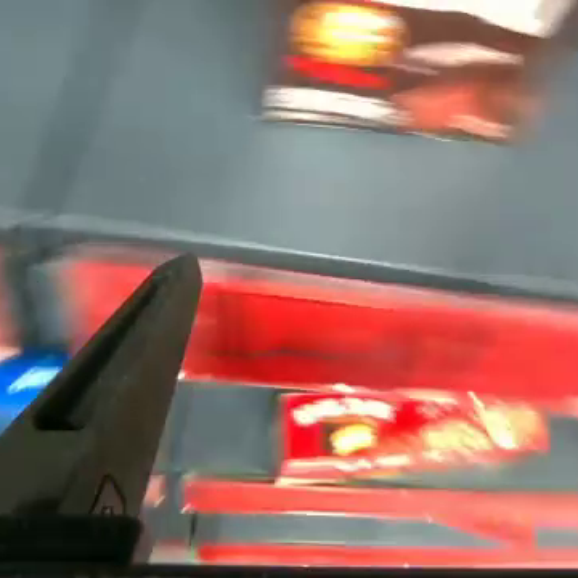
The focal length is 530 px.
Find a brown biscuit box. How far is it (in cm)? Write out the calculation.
Location: (390, 65)
Opposite edges: (275, 70), (533, 70)
Span in pixels = 533 - 275 = 258 px
Physical span: about 8.7 cm
Depth = focal length * physical span / span in pixels = 530 * 8.7 / 258 = 17.9 cm
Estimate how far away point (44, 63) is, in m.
0.176
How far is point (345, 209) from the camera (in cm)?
17.7
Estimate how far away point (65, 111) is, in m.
0.169
